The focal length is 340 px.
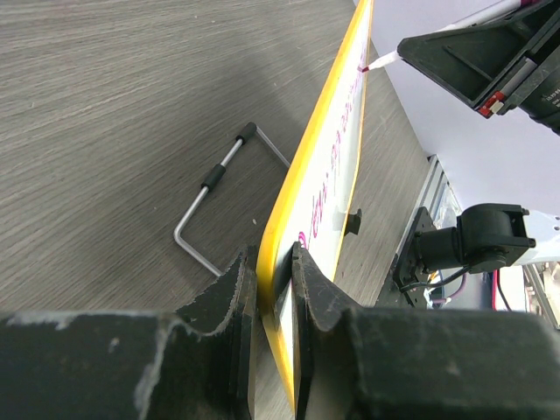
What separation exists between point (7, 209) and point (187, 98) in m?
0.160

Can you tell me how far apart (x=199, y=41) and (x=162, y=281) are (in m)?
0.223

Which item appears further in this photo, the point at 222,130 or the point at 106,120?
the point at 222,130

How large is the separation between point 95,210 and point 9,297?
65 mm

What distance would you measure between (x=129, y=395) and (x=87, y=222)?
21.1cm

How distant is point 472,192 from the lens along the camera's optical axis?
76.5 cm

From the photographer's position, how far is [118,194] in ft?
0.753

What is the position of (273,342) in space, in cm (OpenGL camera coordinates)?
(-0.3, -5.6, -14.7)

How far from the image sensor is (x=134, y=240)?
22.9cm

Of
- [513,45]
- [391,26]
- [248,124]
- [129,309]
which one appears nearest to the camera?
[129,309]

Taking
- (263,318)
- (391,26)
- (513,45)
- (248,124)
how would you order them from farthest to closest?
(391,26) → (248,124) → (513,45) → (263,318)

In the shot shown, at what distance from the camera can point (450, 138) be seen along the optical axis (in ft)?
2.347

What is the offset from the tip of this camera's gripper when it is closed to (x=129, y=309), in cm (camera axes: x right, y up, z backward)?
(-9.2, -4.3, -6.7)

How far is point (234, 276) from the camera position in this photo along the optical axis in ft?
0.338

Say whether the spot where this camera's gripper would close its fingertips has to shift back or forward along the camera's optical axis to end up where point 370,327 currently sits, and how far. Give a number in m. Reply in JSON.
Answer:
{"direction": "back", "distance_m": 0.114}

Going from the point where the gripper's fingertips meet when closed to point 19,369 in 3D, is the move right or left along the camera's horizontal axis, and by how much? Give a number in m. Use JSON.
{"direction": "left", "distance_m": 0.020}

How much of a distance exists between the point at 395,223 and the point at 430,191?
7.90 inches

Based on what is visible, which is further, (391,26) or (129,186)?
(391,26)

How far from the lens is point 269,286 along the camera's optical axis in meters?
0.118

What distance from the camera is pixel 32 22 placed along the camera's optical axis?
0.216 meters

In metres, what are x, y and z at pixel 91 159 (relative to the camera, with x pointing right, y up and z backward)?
(-0.123, 0.034, -0.222)

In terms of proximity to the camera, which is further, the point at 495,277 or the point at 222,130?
the point at 495,277

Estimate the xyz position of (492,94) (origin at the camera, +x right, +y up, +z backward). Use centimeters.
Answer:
(17.0, 9.5, -27.3)

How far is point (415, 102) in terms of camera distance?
70.0cm

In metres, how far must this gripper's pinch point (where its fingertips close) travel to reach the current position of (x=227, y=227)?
0.147

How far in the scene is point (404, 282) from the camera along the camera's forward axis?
0.484 metres

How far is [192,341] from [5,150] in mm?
214
